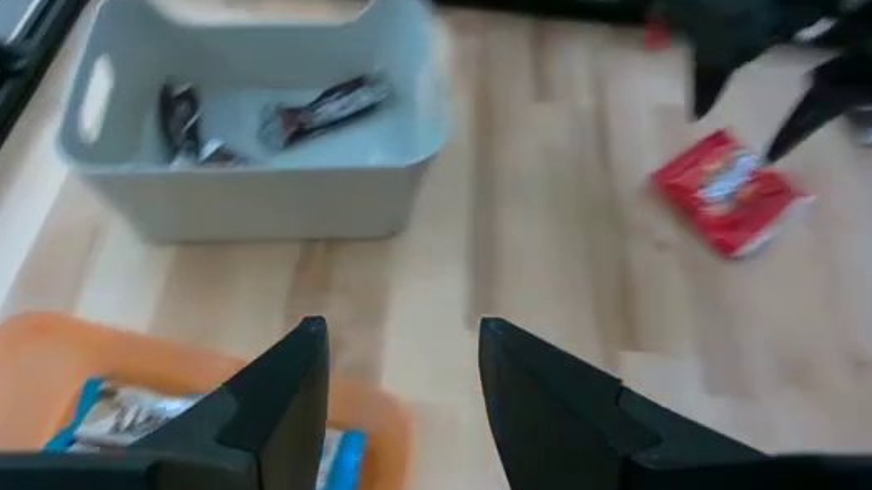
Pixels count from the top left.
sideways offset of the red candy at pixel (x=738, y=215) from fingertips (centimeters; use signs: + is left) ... -23.2
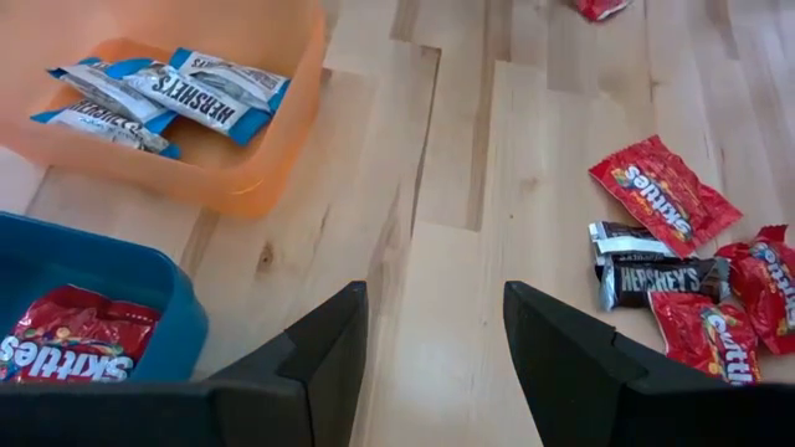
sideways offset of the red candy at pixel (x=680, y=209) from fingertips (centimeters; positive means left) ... -18.1
